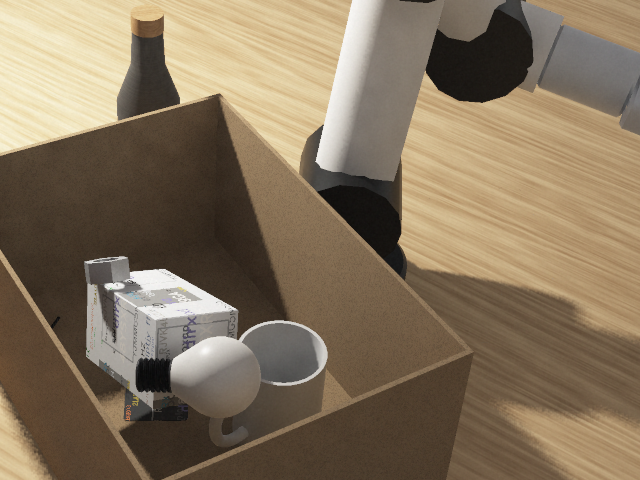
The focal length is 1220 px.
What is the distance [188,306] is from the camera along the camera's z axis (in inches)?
36.62

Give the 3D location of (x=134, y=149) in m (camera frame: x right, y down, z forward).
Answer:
(-0.167, -0.082, 1.096)

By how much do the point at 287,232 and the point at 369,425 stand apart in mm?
262

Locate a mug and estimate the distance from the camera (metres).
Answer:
(279, 363), 1.030 metres

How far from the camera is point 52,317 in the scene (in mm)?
1114

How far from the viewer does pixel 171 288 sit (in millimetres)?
975

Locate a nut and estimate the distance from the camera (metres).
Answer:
(107, 270), 0.955 metres

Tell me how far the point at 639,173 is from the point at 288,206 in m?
0.50

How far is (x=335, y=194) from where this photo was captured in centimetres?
105.1

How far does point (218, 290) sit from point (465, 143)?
382 millimetres

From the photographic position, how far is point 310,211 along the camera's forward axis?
40.36 inches

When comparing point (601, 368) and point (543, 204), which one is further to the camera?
point (543, 204)

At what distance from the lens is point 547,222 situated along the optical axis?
4.214ft

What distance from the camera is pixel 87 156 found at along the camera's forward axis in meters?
1.07

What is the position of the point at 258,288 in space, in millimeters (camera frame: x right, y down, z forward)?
(-59, 46, 1165)

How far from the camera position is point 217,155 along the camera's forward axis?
1.15 metres

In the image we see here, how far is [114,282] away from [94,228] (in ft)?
0.59

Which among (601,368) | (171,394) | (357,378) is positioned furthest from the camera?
(601,368)

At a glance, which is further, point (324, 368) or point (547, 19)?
point (547, 19)
